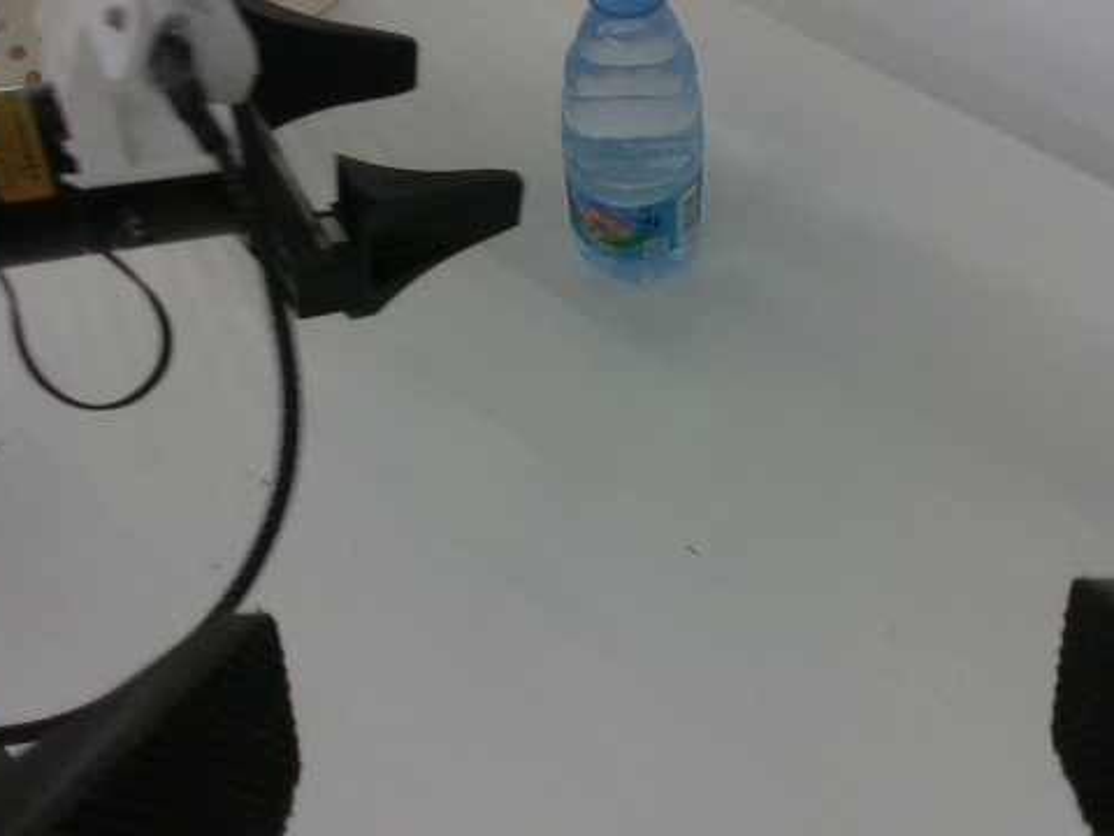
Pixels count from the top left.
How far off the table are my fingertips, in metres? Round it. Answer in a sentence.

I'd estimate 0.31 metres.

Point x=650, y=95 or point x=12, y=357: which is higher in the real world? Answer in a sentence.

Point x=650, y=95 is higher.

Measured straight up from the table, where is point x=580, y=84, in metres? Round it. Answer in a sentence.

Its height is 0.12 metres.

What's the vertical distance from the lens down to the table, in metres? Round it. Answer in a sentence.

It's 0.42 metres up.

